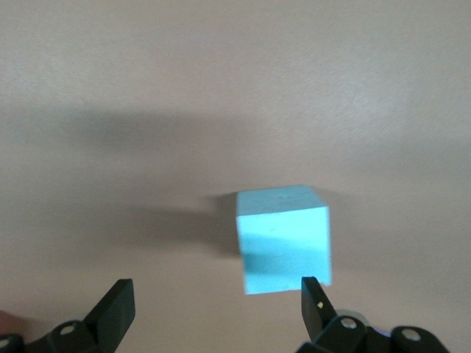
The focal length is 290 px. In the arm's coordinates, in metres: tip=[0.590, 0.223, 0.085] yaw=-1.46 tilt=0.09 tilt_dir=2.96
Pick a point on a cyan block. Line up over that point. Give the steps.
Cyan block: pixel (283, 232)
Where the gripper would land: (226, 224)
Offset right in the image ~ 0.043 m
Offset up in the image ~ 0.014 m (measured parallel to the ground, though from here the point appears below the landing spot)
Image right, in the arm's axes = (cos(yaw), sin(yaw)) = (cos(-1.46), sin(-1.46)) = (0.111, -0.994)
Image up, in the arm's axes = (-sin(yaw), cos(yaw)) = (0.994, 0.111)
Move = offset right * image right + offset up * image up = 0.043 * (0.111, -0.994) + 0.014 * (0.994, 0.111) = (0.019, -0.041) m
Goal = tip + move = (0.590, 0.223) + (0.019, -0.041) = (0.609, 0.182) m
Distance to move = sqrt(0.019**2 + (-0.041)**2) = 0.045 m
Lined up before moving (within 0.02 m)? 0.045 >= 0.02, so no
